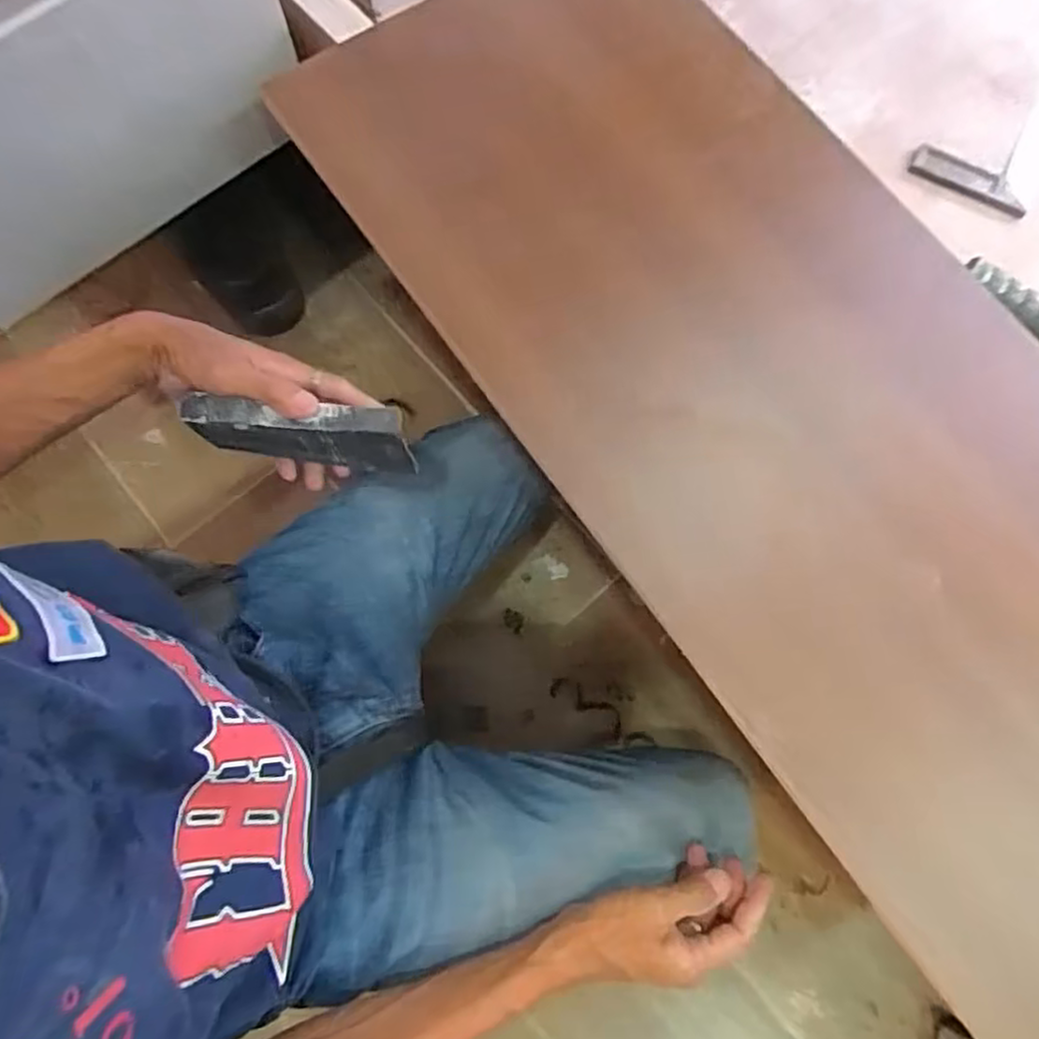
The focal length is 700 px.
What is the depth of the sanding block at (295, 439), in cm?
51.0
